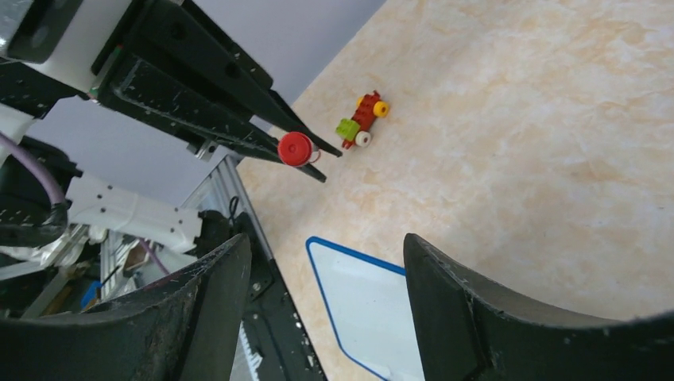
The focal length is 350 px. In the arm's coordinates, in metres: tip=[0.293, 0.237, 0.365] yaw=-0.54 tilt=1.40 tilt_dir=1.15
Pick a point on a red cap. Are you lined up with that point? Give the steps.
Red cap: pixel (296, 147)
Where the gripper would land if lowered straight down: (492, 326)
Error right in the image ~ -0.029 m
Error up in the image ~ 0.066 m
Image right, in the arm's axes = (cos(yaw), sin(yaw)) = (cos(-0.54), sin(-0.54)) = (0.858, -0.514)
Image up, in the arm's axes = (-sin(yaw), cos(yaw)) = (0.514, 0.858)
Move = error right * image right + error up * image up = -0.029 * (0.858, -0.514) + 0.066 * (0.514, 0.858) = (0.009, 0.072) m
New position = tip + move = (0.293, 0.237) + (0.009, 0.072) = (0.302, 0.309) m
Distance to move = sqrt(0.009**2 + 0.072**2) = 0.073 m
Lined up (within 0.02 m)? 0.073 >= 0.02, so no
